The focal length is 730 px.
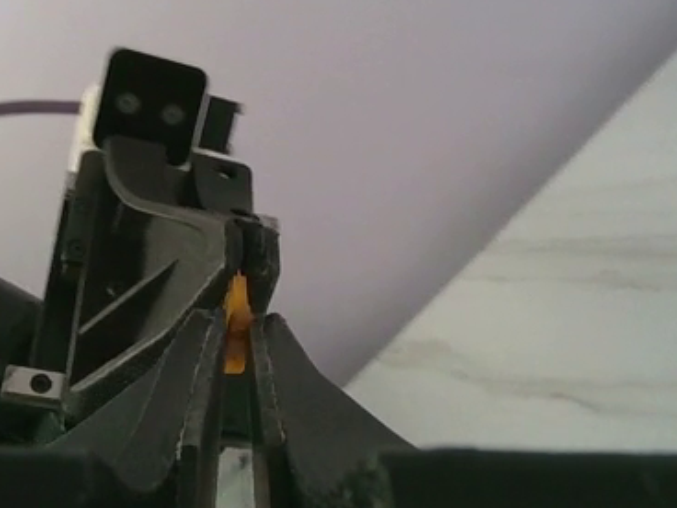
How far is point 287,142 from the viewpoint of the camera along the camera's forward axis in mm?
717

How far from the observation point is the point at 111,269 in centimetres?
21.5

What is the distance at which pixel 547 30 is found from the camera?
716 mm

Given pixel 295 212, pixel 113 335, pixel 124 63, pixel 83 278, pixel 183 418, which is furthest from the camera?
pixel 295 212

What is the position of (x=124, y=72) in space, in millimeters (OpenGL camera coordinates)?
(-83, 70, -270)

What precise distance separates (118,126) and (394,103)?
47.7 centimetres

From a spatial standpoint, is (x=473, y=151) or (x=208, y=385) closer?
(x=208, y=385)

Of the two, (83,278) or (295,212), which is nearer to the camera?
(83,278)

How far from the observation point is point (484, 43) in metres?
0.711

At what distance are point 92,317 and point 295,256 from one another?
55.8 cm

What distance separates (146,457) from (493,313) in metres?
0.593

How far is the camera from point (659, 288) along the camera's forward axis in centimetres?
51.8

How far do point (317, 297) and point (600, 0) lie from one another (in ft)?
1.315

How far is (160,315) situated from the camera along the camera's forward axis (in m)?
0.174

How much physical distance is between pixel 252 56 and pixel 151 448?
0.646m

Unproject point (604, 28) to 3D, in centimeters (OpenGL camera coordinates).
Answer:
(25.3, 21.7, -72.3)

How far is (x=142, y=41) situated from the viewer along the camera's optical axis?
0.664 meters

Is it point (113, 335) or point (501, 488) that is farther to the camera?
point (113, 335)

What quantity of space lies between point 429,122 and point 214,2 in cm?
23.9

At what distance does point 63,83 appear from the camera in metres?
0.665

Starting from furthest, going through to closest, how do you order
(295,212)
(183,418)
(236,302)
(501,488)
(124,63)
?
(295,212)
(124,63)
(236,302)
(183,418)
(501,488)

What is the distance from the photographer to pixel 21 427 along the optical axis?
289 mm

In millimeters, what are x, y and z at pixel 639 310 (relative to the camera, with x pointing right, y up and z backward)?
(203, -38, -520)
